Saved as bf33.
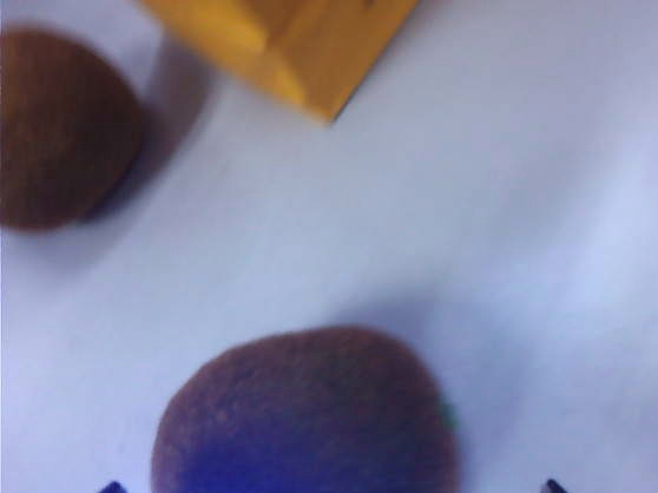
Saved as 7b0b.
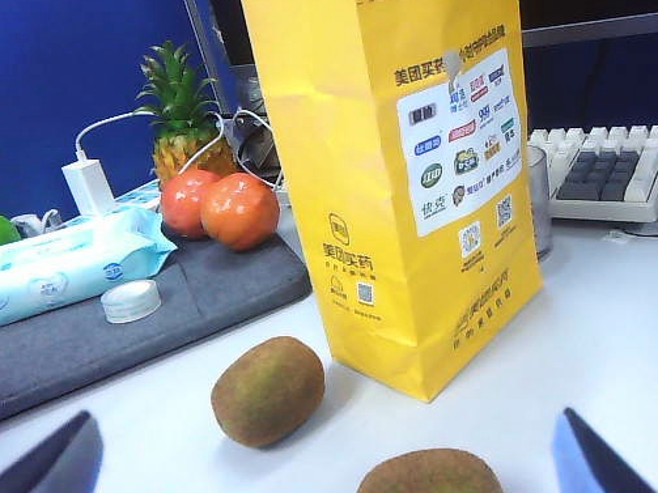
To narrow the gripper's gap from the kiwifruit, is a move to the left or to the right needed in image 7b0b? right
